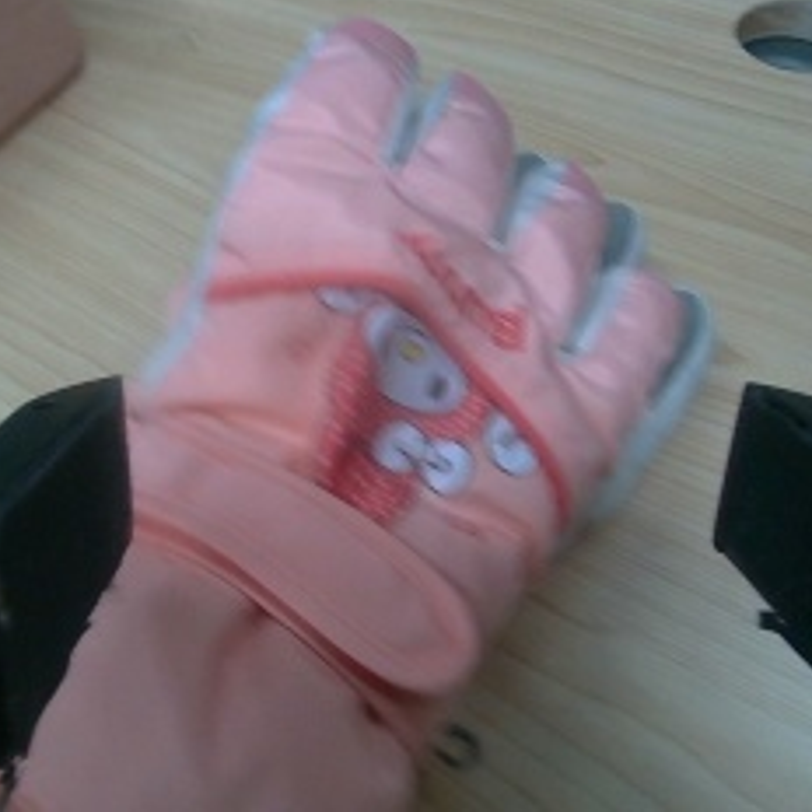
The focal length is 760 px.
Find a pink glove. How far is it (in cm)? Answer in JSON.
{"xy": [414, 390], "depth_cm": 14.3}
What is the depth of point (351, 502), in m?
0.132
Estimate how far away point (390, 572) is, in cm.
12.1
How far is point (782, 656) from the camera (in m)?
0.180
